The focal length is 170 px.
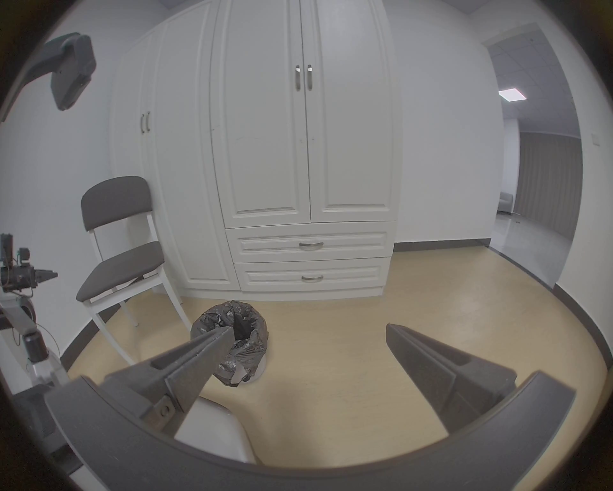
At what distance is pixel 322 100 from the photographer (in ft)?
1.659

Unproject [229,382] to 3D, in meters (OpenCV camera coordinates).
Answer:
(-0.201, 0.356, 0.332)

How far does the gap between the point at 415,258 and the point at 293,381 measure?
50.54 inches

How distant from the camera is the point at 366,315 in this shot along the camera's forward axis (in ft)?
2.537

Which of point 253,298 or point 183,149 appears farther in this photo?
point 253,298

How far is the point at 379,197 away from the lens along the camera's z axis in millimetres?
660

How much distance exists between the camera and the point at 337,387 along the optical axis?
46.5 cm

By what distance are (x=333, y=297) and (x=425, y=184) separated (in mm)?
1149

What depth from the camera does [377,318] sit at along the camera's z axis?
29.34 inches

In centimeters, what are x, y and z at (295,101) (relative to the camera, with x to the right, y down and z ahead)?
(-4.2, -55.0, 50.7)

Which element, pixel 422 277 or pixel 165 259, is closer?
pixel 165 259

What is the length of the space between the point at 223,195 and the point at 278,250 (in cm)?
35.2

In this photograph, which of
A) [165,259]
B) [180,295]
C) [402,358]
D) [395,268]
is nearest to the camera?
[402,358]

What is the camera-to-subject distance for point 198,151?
1.890 ft

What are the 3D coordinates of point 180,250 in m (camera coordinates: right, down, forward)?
(-0.695, 0.025, 0.776)

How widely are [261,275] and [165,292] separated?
0.802 metres

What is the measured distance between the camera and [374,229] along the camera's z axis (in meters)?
0.716

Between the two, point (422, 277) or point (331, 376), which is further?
point (422, 277)

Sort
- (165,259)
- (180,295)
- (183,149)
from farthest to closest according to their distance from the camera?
(180,295) → (165,259) → (183,149)

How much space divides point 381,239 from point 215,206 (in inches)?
30.67

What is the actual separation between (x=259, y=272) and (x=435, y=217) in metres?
1.497

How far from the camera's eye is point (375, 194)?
0.655 metres

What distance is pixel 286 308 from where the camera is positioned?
2.809ft
